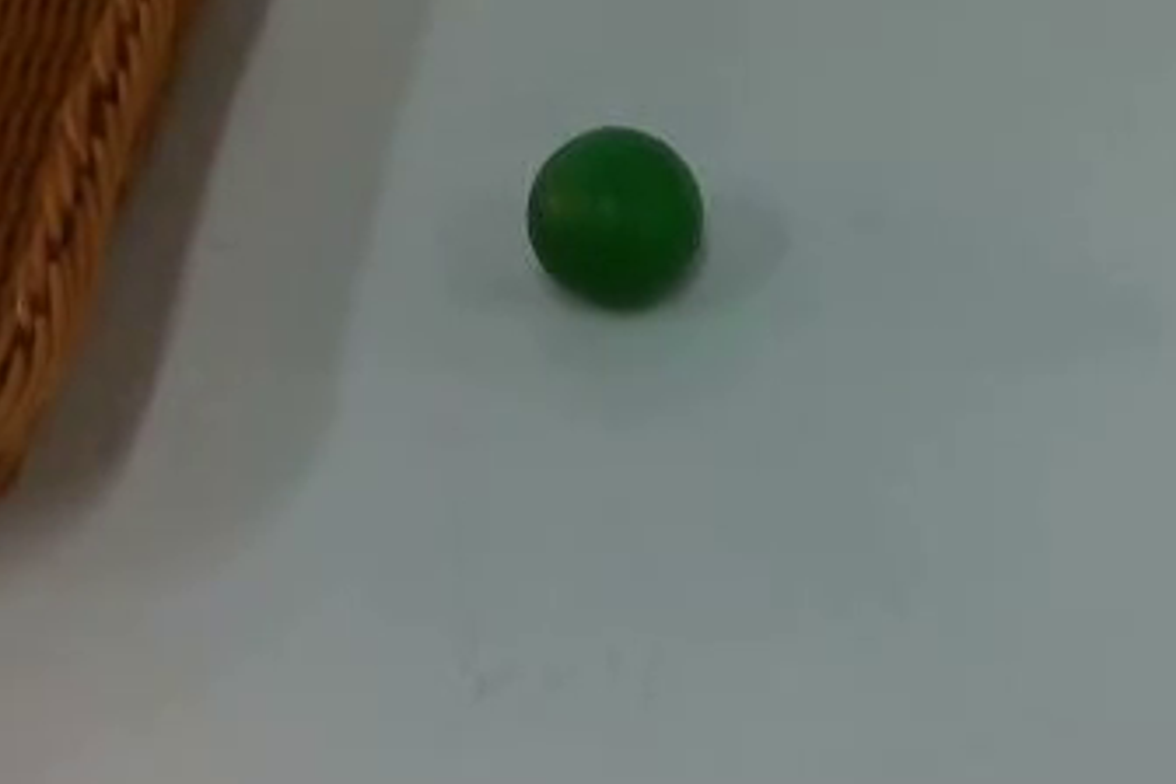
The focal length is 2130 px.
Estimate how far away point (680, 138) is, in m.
0.591
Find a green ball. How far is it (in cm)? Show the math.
Pixel: (614, 215)
Endpoints: (616, 127), (616, 306)
Span in pixels = 306 - 127 = 179 px
Actual span ~ 4.5 cm
Depth = focal length * actual span / span in pixels = 2130 * 4.5 / 179 = 53.5 cm
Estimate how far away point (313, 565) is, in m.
0.499
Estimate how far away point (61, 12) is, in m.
0.614
